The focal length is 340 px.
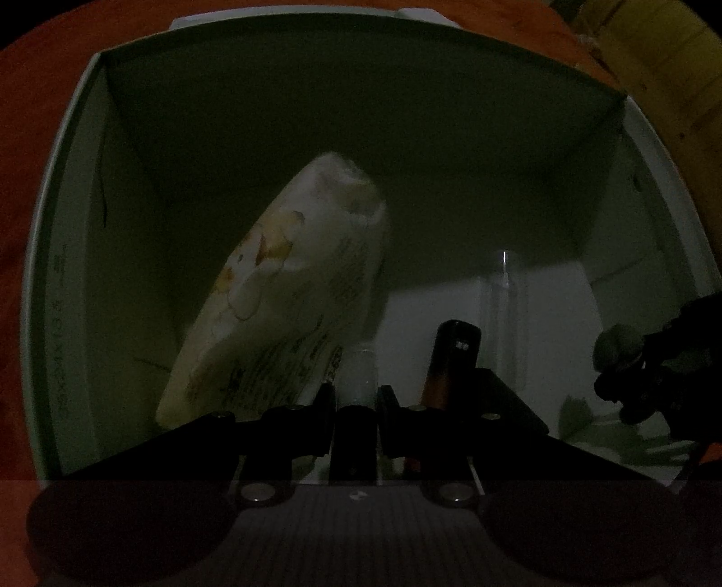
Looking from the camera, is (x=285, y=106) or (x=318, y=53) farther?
(x=285, y=106)

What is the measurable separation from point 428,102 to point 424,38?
2.05 inches

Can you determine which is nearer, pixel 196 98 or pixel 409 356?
pixel 196 98

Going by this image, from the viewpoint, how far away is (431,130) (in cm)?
20.8

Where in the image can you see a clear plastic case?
(506, 307)

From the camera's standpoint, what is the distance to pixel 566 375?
0.238 metres

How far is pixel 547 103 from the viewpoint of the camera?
185 millimetres

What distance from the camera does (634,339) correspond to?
0.511 ft

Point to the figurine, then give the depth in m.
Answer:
(616,346), 0.165 m

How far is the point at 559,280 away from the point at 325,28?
0.264 m

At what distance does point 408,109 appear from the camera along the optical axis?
0.184 metres

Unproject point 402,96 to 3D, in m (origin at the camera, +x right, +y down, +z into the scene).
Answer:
(0.026, -0.132, 0.171)

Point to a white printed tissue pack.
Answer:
[280,289]

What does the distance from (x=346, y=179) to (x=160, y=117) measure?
0.360 feet

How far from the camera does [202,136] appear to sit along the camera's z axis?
16.0cm

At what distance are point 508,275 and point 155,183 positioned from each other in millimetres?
266

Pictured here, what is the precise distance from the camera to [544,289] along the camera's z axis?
0.828 feet

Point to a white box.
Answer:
[59,226]

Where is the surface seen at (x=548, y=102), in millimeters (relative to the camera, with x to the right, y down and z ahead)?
(142, -158, 184)

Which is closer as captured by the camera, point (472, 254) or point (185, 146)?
point (185, 146)

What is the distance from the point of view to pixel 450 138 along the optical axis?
219mm

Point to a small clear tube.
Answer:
(359, 373)
